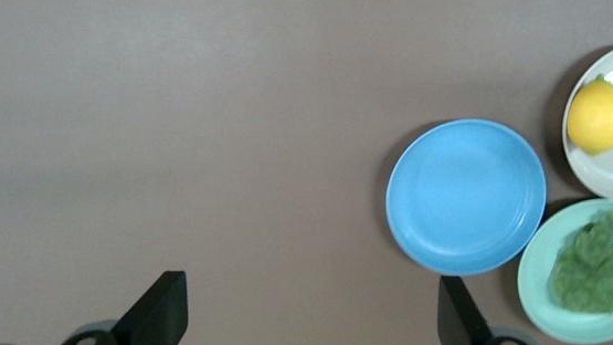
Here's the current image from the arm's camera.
After mirroring the image left-to-right, is the blue plate at pixel (465, 195) on the left or right side?

left

If an opening were sized for the blue plate at pixel (465, 195) but the lemon needed to pass through, would it be too narrow or too wide?

too wide

To fill a windowsill from end to end, which would you need a greater number of, the lemon or the blue plate at pixel (465, 195)?

the lemon

